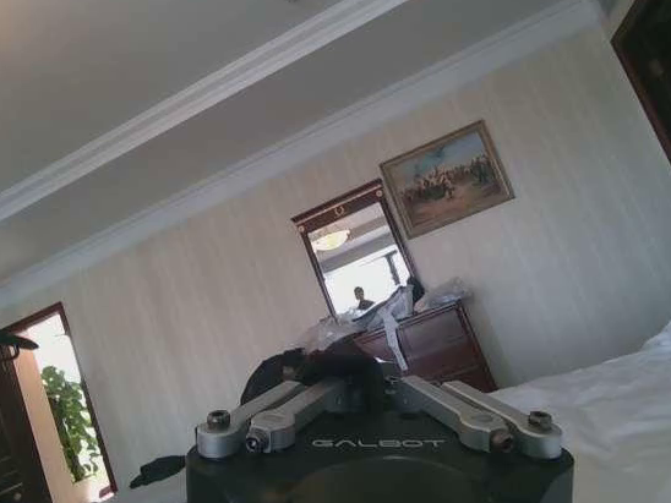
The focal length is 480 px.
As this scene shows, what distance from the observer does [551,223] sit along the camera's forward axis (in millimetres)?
3253

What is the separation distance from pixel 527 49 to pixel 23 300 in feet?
15.592

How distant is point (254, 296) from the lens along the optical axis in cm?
381.9

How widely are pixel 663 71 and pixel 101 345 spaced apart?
4704 millimetres

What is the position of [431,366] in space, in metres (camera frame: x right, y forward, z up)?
(0.592, 2.949, -0.713)

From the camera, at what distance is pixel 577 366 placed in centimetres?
314.1

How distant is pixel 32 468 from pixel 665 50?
594.1 cm

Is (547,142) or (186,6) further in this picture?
(547,142)

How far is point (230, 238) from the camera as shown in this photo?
3.899 metres

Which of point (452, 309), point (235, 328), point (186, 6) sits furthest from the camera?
point (235, 328)

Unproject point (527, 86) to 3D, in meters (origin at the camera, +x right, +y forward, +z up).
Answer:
(1.333, 3.343, 1.151)

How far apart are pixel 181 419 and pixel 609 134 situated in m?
3.845

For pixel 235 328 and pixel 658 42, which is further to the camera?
pixel 235 328

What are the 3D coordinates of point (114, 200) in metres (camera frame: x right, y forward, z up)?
(-1.685, 3.665, 0.391)

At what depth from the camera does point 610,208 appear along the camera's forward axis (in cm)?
315.6

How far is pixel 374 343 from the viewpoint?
3.056 metres

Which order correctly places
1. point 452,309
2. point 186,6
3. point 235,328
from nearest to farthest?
point 186,6 < point 452,309 < point 235,328

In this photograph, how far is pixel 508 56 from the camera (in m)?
3.383

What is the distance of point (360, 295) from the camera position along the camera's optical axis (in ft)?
11.646

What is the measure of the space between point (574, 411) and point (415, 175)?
8.545ft

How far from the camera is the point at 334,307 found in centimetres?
358.9

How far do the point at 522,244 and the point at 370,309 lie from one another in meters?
1.148
